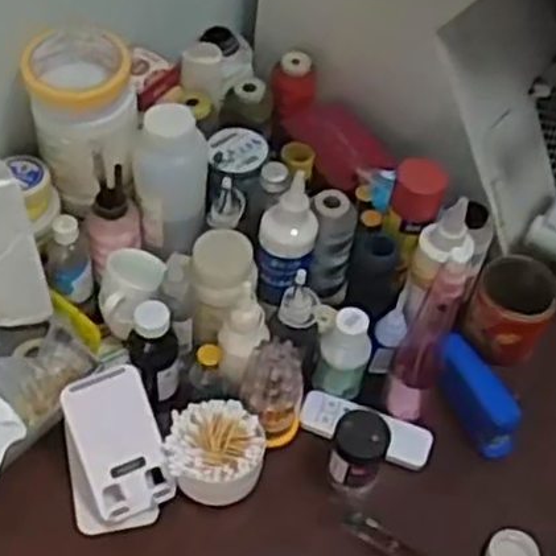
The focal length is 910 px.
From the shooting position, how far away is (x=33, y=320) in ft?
2.758

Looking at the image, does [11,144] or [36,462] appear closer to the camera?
[36,462]

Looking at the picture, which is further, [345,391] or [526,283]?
[526,283]

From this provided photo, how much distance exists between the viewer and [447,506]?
2.688ft

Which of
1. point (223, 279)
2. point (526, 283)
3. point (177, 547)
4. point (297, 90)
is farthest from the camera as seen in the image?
point (297, 90)

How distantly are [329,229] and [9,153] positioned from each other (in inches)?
12.73

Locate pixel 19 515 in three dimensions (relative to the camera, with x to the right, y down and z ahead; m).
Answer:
(-0.221, 0.203, 0.762)

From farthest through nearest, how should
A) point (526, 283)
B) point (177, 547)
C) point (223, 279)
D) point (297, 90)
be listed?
point (297, 90), point (526, 283), point (223, 279), point (177, 547)

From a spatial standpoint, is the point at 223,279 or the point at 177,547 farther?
the point at 223,279

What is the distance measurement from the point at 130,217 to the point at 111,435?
0.223m

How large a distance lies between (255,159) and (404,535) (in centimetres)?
38.6

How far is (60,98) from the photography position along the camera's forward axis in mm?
825

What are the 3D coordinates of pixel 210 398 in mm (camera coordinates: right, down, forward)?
(-61, 108, 817)

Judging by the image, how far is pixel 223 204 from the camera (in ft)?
2.898

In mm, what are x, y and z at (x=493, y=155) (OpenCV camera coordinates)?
(246, -141, 1075)

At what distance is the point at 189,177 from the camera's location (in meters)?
0.851

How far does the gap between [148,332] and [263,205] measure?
179mm

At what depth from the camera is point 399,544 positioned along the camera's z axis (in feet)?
2.605

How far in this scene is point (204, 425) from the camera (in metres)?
0.790

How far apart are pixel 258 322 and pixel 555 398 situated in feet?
1.002

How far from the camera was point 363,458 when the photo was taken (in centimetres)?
76.6

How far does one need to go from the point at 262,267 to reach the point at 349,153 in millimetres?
201

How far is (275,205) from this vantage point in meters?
0.851
